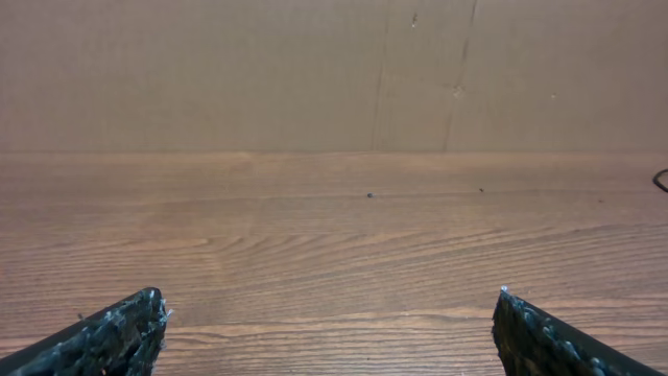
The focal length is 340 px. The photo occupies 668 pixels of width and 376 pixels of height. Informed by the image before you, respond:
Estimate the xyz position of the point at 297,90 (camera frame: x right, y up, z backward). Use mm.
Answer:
(-63, 166, -571)

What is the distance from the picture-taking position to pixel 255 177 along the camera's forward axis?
20.60 inches

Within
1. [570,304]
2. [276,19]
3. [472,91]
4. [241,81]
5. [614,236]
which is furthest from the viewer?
[472,91]

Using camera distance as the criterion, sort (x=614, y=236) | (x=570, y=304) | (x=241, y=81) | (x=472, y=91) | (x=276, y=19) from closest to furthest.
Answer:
(x=570, y=304)
(x=614, y=236)
(x=276, y=19)
(x=241, y=81)
(x=472, y=91)

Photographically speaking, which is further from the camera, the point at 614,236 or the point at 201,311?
the point at 614,236

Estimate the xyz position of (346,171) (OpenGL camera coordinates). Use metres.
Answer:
(0.017, 0.028, -0.553)

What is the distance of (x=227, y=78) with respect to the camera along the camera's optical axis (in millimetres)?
548

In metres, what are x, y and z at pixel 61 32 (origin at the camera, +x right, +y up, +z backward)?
(-0.401, 0.228, -0.490)

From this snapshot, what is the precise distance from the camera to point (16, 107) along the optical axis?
20.83 inches

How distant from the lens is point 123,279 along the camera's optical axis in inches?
12.86

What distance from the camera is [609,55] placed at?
23.98 inches

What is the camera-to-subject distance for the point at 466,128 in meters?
0.642

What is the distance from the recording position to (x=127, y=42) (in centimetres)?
50.7

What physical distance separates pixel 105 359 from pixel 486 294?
1.104 feet

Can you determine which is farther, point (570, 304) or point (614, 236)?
point (614, 236)

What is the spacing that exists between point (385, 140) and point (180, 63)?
1.210 ft

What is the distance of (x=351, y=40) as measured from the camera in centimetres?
54.5

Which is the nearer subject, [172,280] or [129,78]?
[172,280]

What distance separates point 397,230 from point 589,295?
0.206m

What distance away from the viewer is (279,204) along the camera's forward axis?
460 millimetres

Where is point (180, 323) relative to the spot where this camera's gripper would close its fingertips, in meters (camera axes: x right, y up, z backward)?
(-0.131, -0.081, -0.192)

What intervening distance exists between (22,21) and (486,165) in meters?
0.753

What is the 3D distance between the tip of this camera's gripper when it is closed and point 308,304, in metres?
0.230

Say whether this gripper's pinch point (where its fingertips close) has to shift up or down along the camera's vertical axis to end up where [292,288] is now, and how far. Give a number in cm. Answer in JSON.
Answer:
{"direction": "down", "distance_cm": 6.3}

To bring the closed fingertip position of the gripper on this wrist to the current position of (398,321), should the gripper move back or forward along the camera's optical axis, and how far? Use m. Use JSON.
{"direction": "forward", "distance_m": 0.206}

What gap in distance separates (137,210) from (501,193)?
514 mm

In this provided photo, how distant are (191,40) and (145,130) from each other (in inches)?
6.76
